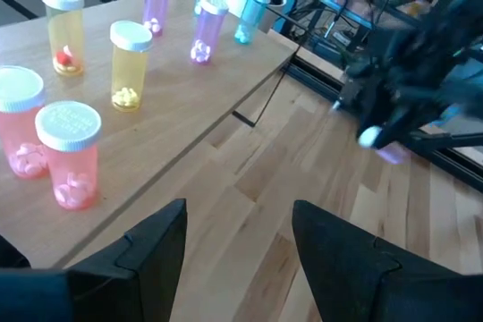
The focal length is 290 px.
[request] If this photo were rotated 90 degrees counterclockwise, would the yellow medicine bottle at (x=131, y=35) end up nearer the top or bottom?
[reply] bottom
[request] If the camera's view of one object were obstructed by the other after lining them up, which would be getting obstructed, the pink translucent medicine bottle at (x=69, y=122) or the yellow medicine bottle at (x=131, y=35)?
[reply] the yellow medicine bottle
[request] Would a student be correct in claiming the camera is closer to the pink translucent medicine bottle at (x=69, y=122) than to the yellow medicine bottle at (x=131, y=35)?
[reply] yes
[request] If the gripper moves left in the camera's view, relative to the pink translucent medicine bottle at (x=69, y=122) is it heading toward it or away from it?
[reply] toward it
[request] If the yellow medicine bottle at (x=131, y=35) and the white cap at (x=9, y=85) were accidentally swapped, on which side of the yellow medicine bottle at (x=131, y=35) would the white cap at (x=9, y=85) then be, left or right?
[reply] right
